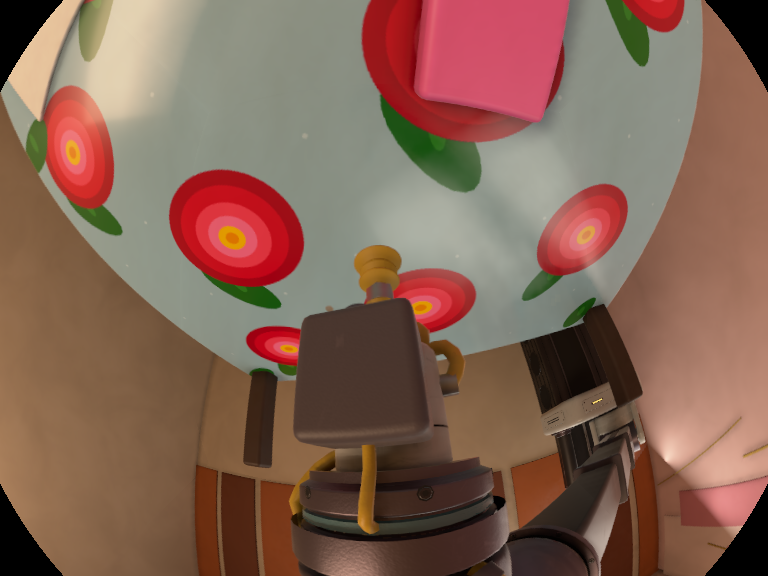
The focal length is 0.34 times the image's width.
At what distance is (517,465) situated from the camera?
3.114ft

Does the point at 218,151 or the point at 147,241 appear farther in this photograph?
the point at 147,241

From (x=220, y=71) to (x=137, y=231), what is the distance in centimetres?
24.1

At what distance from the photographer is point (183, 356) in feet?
4.851

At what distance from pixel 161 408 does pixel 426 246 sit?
1.935m

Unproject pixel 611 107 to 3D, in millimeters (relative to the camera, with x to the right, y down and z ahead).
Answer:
(241, -191, 150)

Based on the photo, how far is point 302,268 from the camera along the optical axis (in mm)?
316

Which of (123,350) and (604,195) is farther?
(123,350)

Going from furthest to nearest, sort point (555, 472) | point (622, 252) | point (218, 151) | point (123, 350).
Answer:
point (123, 350) > point (555, 472) > point (622, 252) > point (218, 151)

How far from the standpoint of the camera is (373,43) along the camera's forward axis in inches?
5.23

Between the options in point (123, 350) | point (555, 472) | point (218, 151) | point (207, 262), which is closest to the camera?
point (218, 151)

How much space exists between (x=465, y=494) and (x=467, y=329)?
0.448 metres

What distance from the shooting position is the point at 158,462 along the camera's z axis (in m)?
0.931

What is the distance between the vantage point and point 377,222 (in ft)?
0.889

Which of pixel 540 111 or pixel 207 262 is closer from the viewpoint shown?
pixel 540 111

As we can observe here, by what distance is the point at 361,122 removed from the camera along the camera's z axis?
7.32 inches

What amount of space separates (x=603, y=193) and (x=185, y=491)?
2.380m

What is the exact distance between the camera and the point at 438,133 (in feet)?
0.645

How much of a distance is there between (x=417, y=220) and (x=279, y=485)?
1.601 m

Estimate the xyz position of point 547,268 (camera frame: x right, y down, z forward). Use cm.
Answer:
(25.5, -3.0, 34.9)

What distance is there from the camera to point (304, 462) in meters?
1.193

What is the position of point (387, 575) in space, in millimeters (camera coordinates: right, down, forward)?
(1, 60, 30)

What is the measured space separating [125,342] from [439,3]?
6.345 ft
